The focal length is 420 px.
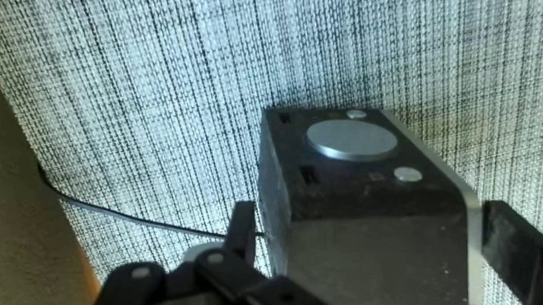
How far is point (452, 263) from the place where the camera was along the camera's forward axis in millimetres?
145

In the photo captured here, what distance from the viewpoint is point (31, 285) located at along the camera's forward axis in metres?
0.35

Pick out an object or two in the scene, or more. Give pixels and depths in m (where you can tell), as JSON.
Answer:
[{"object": "thin black cable", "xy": [121, 215]}, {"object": "gadget", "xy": [373, 262], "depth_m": 0.141}]

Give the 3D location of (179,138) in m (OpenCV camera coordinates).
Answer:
(-0.049, -0.007, 0.226)

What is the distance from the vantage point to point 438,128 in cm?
24.5

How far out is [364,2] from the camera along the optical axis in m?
0.21

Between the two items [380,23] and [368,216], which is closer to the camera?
[368,216]

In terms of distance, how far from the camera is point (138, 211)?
0.792 ft

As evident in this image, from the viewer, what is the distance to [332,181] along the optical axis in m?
0.15

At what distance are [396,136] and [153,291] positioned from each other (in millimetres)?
128

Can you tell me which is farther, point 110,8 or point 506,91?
point 506,91

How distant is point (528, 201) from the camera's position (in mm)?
277

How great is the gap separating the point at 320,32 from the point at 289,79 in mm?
28

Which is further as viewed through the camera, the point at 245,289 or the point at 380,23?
the point at 380,23

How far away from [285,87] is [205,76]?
41 millimetres

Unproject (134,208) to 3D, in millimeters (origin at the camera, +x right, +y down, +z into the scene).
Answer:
(-77, 32, 240)

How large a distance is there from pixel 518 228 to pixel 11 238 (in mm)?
342

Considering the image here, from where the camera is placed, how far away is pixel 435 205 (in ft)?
0.46
